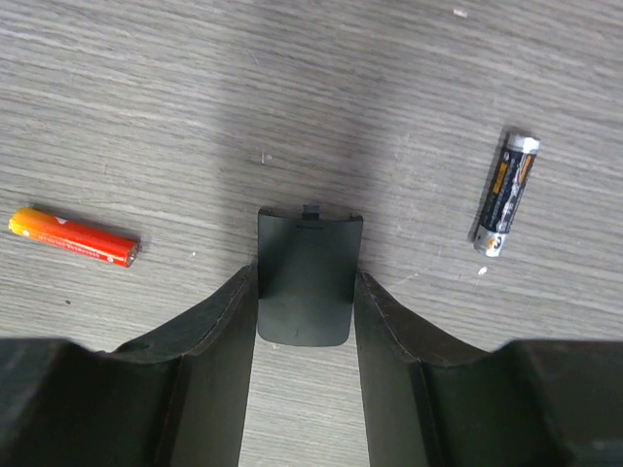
What's the camera depth reading for the small flat black cover seen at (307,277)? Tell me briefly.

140 mm, roughly.

need distance the small flat black cover seen at (307,277) to the black-and-silver battery seen at (506,195)
Tell me briefly.

I'd say 74 mm.

What's the depth of the black-and-silver battery seen at (506,195) in this frame? Tell me briefly.

Approximately 126 mm.

Could you work out the distance between the spot at pixel (309,356) and the spot at pixel (533,94)? Tell me briefly.

Roughly 130 mm in a straight line.

Okay, the spot at pixel (312,281) versus the spot at pixel (309,356): which one's closer to the camera? Tell me briefly.

The spot at pixel (312,281) is closer.

